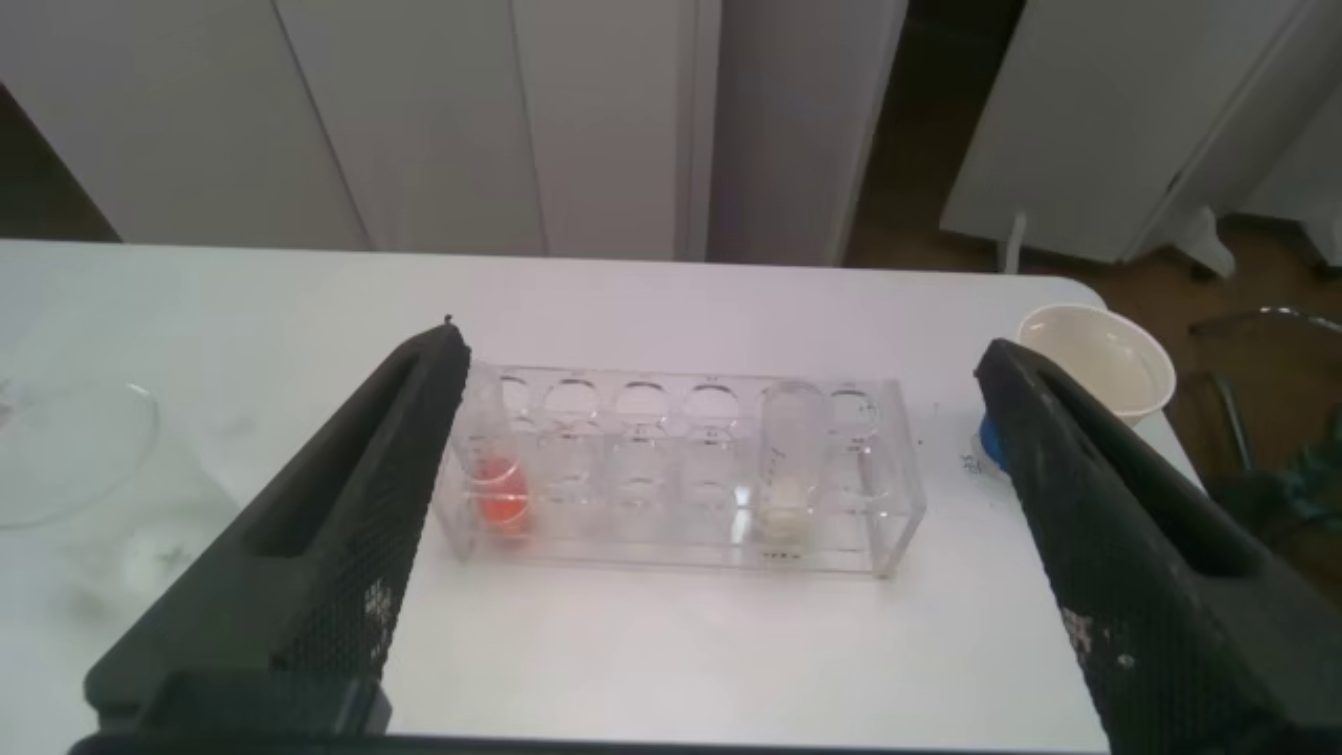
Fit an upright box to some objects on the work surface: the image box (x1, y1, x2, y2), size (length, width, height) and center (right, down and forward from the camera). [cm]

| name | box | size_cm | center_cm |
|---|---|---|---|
| clear acrylic tube rack | [432, 365, 925, 577] | [23.3, 7.6, 11.3] | [0.4, 3.7, 34.4] |

